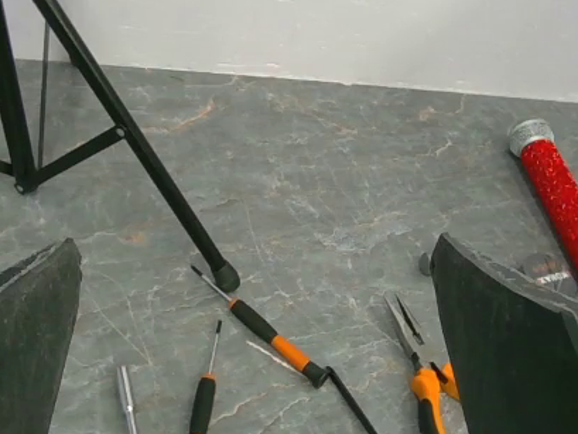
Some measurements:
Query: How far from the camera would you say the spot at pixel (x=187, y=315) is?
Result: 0.480 m
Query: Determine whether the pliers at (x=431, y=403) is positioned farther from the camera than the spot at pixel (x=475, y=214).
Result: No
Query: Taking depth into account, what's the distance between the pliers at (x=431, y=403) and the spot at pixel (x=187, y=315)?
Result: 0.193 m
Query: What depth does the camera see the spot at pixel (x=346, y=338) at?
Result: 0.498 m
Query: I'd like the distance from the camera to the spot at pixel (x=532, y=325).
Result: 0.099 m
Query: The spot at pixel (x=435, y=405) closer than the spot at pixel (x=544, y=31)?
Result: Yes
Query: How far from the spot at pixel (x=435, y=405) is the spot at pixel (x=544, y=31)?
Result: 0.530 m
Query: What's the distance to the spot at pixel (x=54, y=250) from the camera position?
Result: 0.131 m
